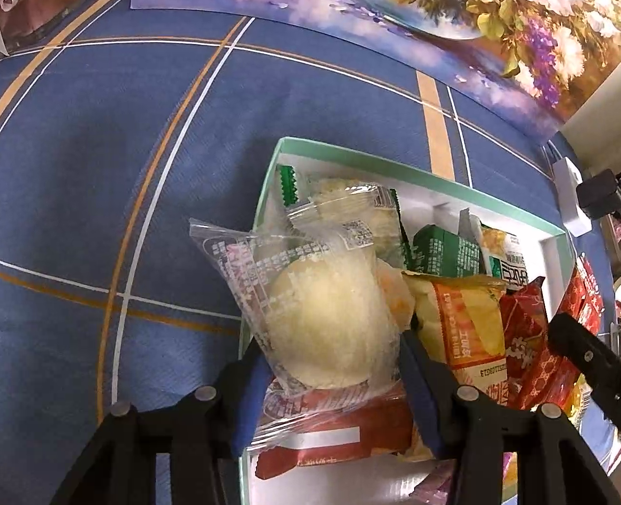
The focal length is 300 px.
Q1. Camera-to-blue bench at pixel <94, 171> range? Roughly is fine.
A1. Around 15 centimeters.

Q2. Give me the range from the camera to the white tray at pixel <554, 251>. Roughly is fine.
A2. Maybe 23 centimeters.

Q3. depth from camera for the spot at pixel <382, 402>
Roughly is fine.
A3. The depth is 13 centimeters.

